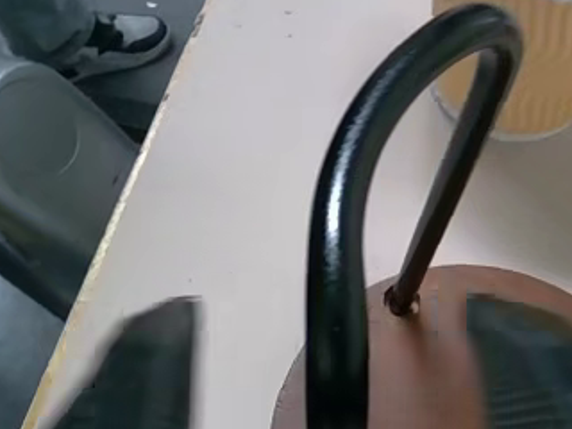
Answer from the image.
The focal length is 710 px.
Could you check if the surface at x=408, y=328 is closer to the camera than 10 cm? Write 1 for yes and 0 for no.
0
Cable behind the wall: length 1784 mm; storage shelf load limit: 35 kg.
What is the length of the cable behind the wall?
1784 mm
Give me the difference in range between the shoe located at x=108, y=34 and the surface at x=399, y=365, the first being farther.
100.2 cm.
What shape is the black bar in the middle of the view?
It is bent into a hook-like arch.
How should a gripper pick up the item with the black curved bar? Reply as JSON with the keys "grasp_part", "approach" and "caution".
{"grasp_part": "the black curved bar", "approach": "close the fingers on either side of the bar", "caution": "lift slowly so the base does not tilt or swing"}
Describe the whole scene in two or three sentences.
A pale tabletop with a worn edge holds a brown round base with a glossy black curved bar rising from it, and a ridged yellowish-tan object sits near the top right corner. Blurry dark gripper fingers show at the bottom of the view. To the left, beyond the table edge, there is a grey chair-like surface and a person's foot on the floor.
